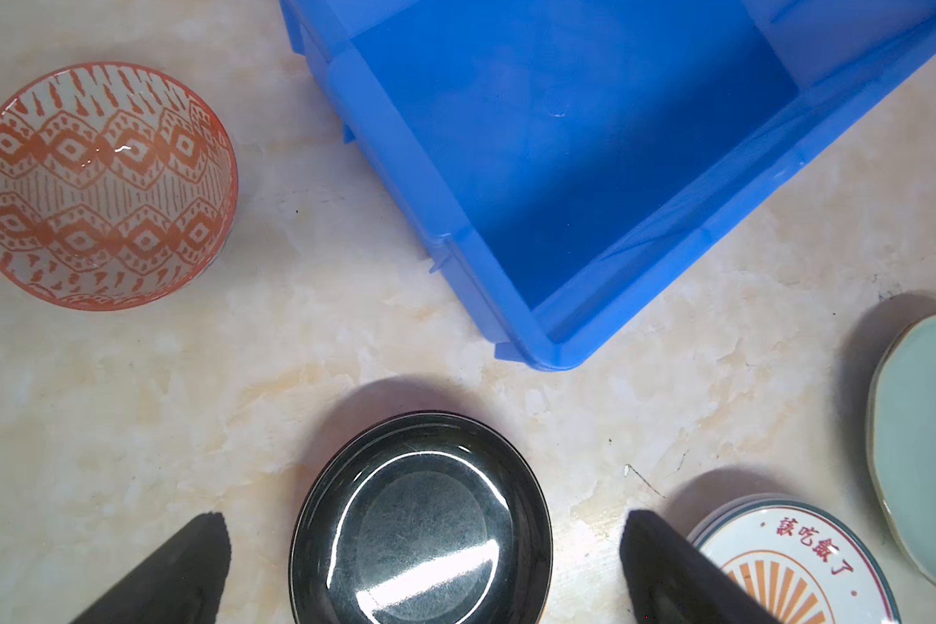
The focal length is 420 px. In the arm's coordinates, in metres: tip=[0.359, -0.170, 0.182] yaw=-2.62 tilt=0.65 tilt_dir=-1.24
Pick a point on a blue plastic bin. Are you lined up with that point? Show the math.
Blue plastic bin: at (579, 98)
Spot straight below the gripper: (378, 447)
Error right in the picture ≈ 0.149 m
Error up in the picture ≈ 0.228 m
Picture right, in the arm's axes = (cos(yaw), sin(yaw)) = (cos(-2.62), sin(-2.62)) = (-0.867, -0.498)
Picture up, in the arm's axes = (-sin(yaw), cos(yaw)) = (0.498, -0.867)
Move = error right × picture right + error up × picture up = 0.149 × (-0.867, -0.498) + 0.228 × (0.498, -0.867) = (-0.016, -0.272) m
Target = tip + move = (0.359, -0.170) + (-0.016, -0.272) = (0.343, -0.442) m
Distance to move = √((-0.016)² + (-0.272)²) = 0.272 m
Lined up (within 0.02 m)? 0.272 ≥ 0.02, so no
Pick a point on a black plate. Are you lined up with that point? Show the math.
Black plate: at (421, 551)
Spot straight below the gripper: (378, 447)
Error right in the picture ≈ 0.028 m
Error up in the picture ≈ -0.060 m
Picture right, in the arm's axes = (cos(yaw), sin(yaw)) = (cos(-2.62), sin(-2.62)) = (-0.867, -0.498)
Picture up, in the arm's axes = (-sin(yaw), cos(yaw)) = (0.498, -0.867)
Move = error right × picture right + error up × picture up = 0.028 × (-0.867, -0.498) + (-0.060) × (0.498, -0.867) = (-0.054, 0.038) m
Target = tip + move = (0.359, -0.170) + (-0.054, 0.038) = (0.305, -0.132) m
Distance to move = √((-0.054)² + 0.038²) = 0.066 m
Lined up (within 0.02 m)? 0.066 ≥ 0.02, so no
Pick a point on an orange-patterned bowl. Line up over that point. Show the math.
Orange-patterned bowl: at (104, 184)
Spot straight below the gripper: (378, 447)
Error right in the picture ≈ -0.158 m
Error up in the picture ≈ 0.138 m
Picture right, in the arm's axes = (cos(yaw), sin(yaw)) = (cos(-2.62), sin(-2.62)) = (-0.867, -0.498)
Picture up, in the arm's axes = (-sin(yaw), cos(yaw)) = (0.498, -0.867)
Move = error right × picture right + error up × picture up = -0.158 × (-0.867, -0.498) + 0.138 × (0.498, -0.867) = (0.206, -0.041) m
Target = tip + move = (0.359, -0.170) + (0.206, -0.041) = (0.565, -0.211) m
Distance to move = √(0.206² + (-0.041)²) = 0.210 m
Lined up before the move (within 0.02 m)? 0.210 ≥ 0.02, so no
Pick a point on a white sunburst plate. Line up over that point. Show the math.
White sunburst plate: at (787, 551)
Spot straight below the gripper: (378, 447)
Error right in the picture ≈ 0.285 m
Error up in the picture ≈ -0.076 m
Picture right, in the arm's axes = (cos(yaw), sin(yaw)) = (cos(-2.62), sin(-2.62)) = (-0.867, -0.498)
Picture up, in the arm's axes = (-sin(yaw), cos(yaw)) = (0.498, -0.867)
Move = error right × picture right + error up × picture up = 0.285 × (-0.867, -0.498) + (-0.076) × (0.498, -0.867) = (-0.285, -0.076) m
Target = tip + move = (0.359, -0.170) + (-0.285, -0.076) = (0.074, -0.246) m
Distance to move = √((-0.285)² + (-0.076)²) = 0.295 m
Lined up before the move (within 0.02 m)? 0.295 ≥ 0.02, so no
